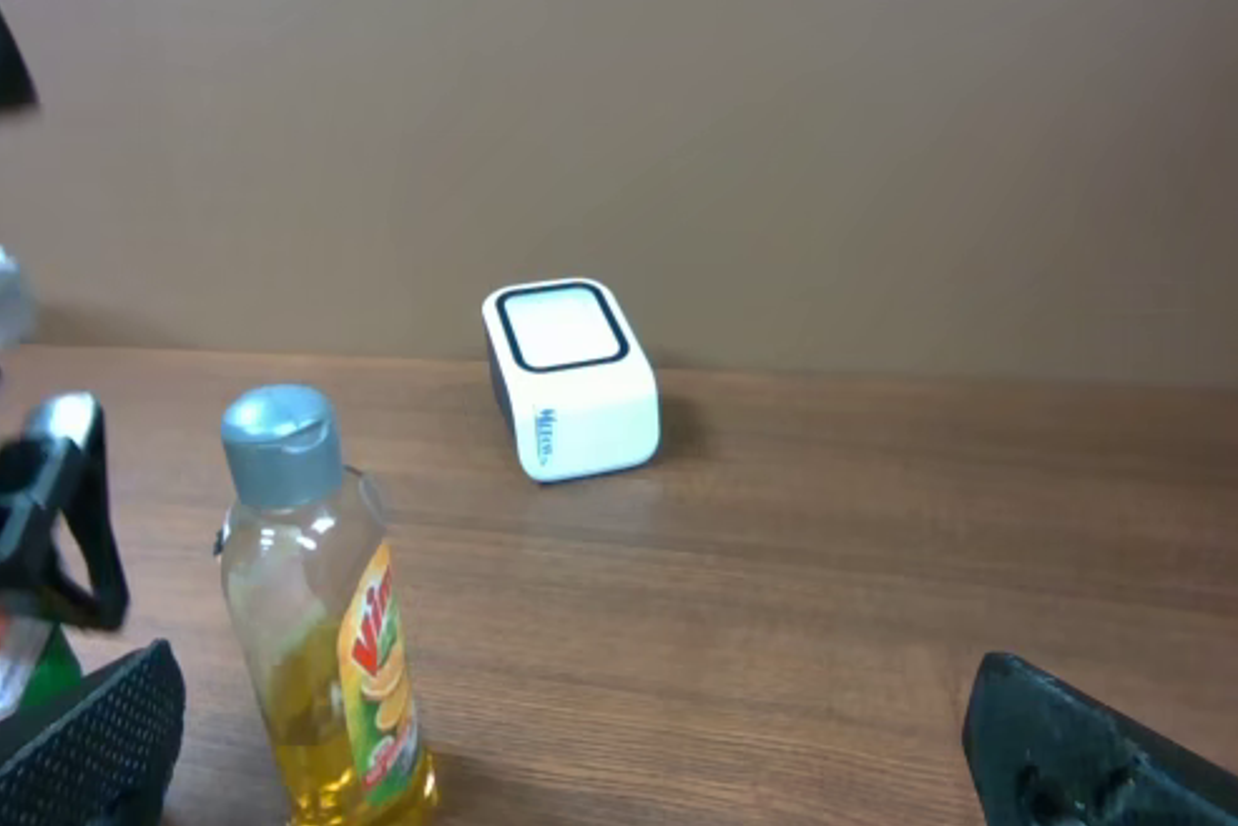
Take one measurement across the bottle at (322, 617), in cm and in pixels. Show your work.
Real size ≈ 4.6 cm
Edge pixels: (236, 635), (396, 603)
Size in the image = √((396 − 236)² + (635 − 603)²) = 163 px
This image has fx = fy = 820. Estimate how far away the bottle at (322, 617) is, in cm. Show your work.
Depth = focal length × real size ÷ size in the image = 820 × 4.6 ÷ 163 = 23.1 cm
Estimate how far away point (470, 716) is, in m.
0.333
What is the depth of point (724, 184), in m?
0.563
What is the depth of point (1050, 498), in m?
0.453
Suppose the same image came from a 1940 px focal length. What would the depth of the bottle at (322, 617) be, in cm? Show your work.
Depth = focal length × real size ÷ size in the image = 1940 × 4.6 ÷ 163 = 54.7 cm
